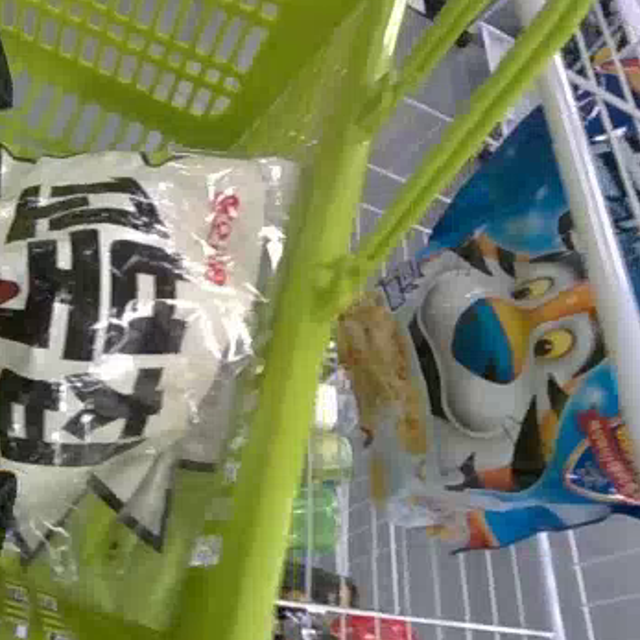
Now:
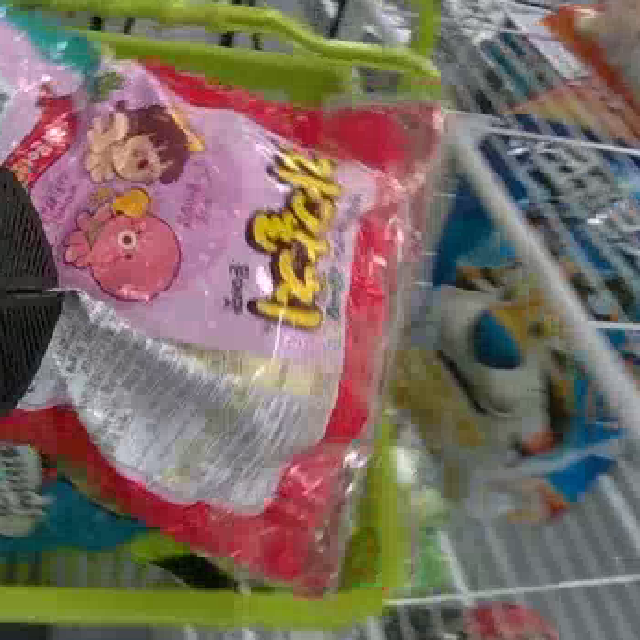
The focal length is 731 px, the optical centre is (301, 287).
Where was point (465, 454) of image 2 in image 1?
[403, 458]
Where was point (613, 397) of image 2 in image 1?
out of view
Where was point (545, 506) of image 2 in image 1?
[468, 533]
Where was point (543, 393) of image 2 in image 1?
[519, 425]
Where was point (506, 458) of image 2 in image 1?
[449, 479]
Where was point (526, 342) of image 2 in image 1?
[526, 359]
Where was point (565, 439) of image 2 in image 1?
[529, 488]
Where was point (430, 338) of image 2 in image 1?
[411, 305]
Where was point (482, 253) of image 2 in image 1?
[507, 230]
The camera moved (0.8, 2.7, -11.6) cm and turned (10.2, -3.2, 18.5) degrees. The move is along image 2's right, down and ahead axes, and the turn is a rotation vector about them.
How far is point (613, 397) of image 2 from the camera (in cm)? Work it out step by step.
Same point in image 1: out of view, so can't triangulate
Depth ≈ 28.0 cm
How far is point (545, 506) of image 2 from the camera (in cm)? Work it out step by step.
Same point in image 1: (468, 533)
Lens distortion: small
With the camera's turn undone = (468, 533) rotated by (-10.2, 3.2, -18.5) degrees = (624, 611)
Parallax in y = 611 − 506 = 105 px
Pixels from centre = 611 − 287 = 324 px
Depth = (focal length × move down − pixels from centre × move ahead) ÷ parallax = (731 × 2.7 − 324 × (-11.6)) ÷ 105 = (1973.7 − (-3758.4)) ÷ 105 = 5732.1 ÷ 105 = 54.6 cm
